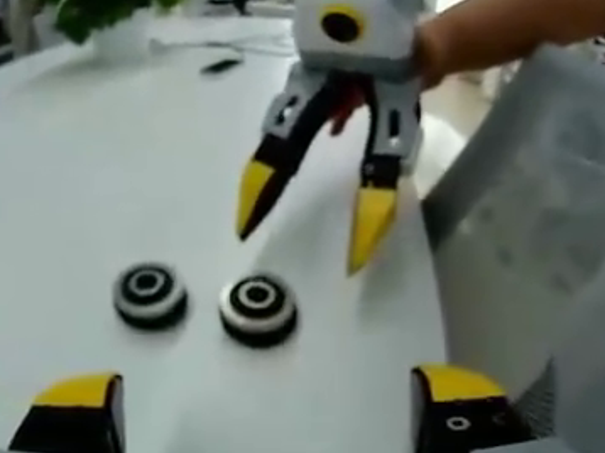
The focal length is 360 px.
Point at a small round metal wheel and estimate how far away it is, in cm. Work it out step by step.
Pixel: (257, 308)
Edge pixels: (220, 311), (296, 311)
Span in pixels = 296 - 220 = 76 px
Real span: about 4.1 cm
Depth = focal length * real span / span in pixels = 360 * 4.1 / 76 = 19.4 cm
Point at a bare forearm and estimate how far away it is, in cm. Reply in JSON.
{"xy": [455, 39], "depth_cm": 24.1}
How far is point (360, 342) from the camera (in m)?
0.191
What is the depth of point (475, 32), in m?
0.234
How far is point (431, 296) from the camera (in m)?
0.219
